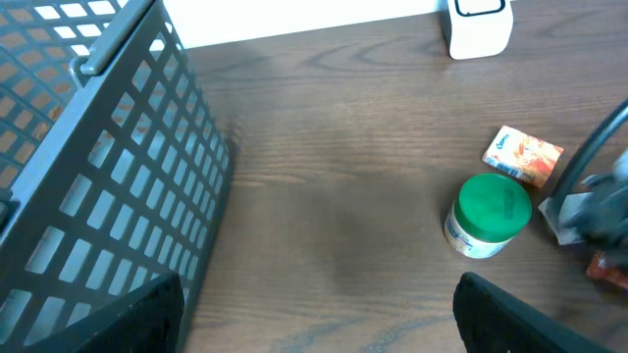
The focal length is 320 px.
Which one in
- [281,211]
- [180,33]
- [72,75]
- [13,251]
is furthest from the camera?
[180,33]

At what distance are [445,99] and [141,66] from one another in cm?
41.1

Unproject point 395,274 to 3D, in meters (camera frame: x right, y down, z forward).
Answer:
(0.092, 0.113, 0.371)

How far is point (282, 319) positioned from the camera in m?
0.366

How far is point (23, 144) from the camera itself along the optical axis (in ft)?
1.281

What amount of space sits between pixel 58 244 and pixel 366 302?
11.43 inches

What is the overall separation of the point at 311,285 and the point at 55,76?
41.8 centimetres

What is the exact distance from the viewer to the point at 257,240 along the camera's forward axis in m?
0.420

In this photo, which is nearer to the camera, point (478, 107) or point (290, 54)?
point (478, 107)

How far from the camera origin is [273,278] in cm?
39.1

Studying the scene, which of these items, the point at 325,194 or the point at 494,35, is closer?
the point at 325,194

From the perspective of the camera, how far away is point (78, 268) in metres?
0.204

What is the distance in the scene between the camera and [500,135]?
0.410 m

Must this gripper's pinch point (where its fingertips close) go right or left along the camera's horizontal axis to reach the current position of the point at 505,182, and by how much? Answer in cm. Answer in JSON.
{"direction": "right", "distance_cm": 19.0}

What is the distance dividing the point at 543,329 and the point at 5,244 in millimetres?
211

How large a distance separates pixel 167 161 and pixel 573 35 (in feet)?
2.057

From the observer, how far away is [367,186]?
43.3 cm

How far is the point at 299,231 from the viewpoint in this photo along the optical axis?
0.416m

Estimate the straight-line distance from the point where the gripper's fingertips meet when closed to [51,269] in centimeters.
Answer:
18.0

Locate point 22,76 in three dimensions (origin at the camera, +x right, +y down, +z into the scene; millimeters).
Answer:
(-358, -122, 383)

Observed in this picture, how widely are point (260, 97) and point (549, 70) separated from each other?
1.506ft

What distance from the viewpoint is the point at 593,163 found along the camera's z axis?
39.6cm

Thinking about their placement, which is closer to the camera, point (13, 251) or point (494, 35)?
point (13, 251)

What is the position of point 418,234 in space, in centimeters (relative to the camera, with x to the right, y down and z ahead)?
(12.4, 7.1, 38.9)

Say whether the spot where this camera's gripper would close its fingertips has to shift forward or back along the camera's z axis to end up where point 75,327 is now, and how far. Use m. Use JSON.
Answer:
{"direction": "back", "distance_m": 0.032}

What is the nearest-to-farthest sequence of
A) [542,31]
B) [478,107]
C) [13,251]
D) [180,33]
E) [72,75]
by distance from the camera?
[13,251] → [72,75] → [478,107] → [542,31] → [180,33]

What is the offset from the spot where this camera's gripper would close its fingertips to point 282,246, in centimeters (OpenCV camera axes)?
(-4.4, 5.6, 31.5)
